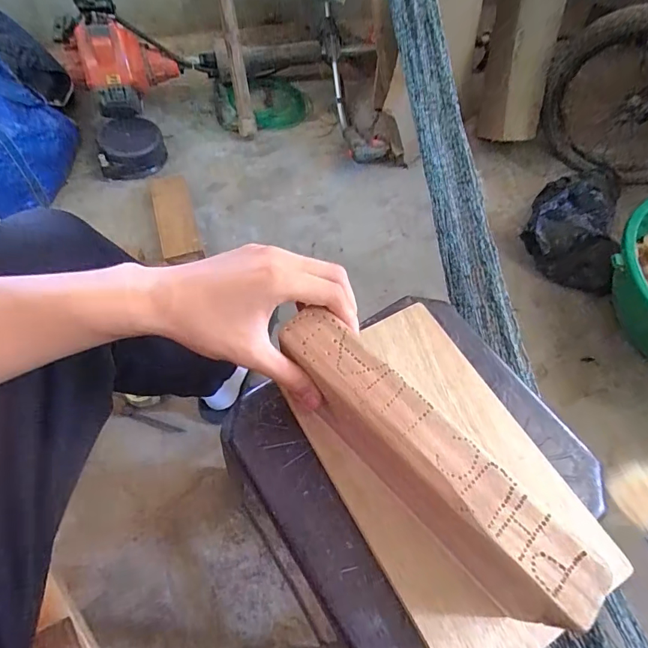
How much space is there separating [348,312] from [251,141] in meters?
1.076

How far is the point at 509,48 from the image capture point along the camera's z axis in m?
1.117

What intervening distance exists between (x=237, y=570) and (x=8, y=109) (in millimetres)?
1089

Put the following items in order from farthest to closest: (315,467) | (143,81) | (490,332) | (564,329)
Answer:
(143,81) → (564,329) → (490,332) → (315,467)

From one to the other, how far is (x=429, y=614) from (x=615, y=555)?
143 mm

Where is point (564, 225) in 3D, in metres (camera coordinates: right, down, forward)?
(0.570, -0.232, 1.056)

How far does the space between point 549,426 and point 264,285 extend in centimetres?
28.7

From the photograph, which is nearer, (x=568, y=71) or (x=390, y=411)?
(x=390, y=411)

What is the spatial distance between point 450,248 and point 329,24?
89.4 cm

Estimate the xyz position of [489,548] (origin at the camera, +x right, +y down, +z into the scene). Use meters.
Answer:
(0.094, 0.127, 0.253)

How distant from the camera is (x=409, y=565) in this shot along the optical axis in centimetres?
32.6

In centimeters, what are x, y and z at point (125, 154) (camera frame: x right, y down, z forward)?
(-49.7, -42.5, 111.7)

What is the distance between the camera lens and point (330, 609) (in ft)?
1.071

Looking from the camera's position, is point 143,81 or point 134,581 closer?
point 134,581

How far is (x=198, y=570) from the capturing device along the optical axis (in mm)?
722

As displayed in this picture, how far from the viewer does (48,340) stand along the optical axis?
28.9 centimetres

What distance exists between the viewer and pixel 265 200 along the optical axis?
1.116 metres

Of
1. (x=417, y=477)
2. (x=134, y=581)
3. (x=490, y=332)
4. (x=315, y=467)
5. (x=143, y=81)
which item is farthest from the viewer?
(x=143, y=81)

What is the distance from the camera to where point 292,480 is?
1.197 ft

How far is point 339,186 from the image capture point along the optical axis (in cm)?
116.6

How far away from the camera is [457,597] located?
1.040ft

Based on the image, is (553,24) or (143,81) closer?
(553,24)

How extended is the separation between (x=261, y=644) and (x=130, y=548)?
25.8cm
